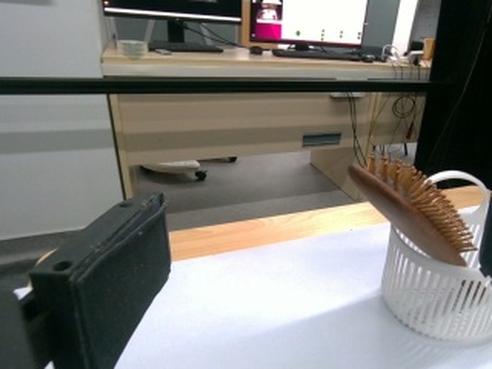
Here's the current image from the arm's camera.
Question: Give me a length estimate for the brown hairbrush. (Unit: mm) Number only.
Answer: 104

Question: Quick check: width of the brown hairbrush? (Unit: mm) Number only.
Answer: 43

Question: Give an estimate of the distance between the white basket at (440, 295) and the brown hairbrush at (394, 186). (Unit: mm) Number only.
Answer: 122

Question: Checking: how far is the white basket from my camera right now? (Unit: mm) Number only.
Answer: 297

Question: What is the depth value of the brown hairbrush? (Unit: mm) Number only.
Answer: 251

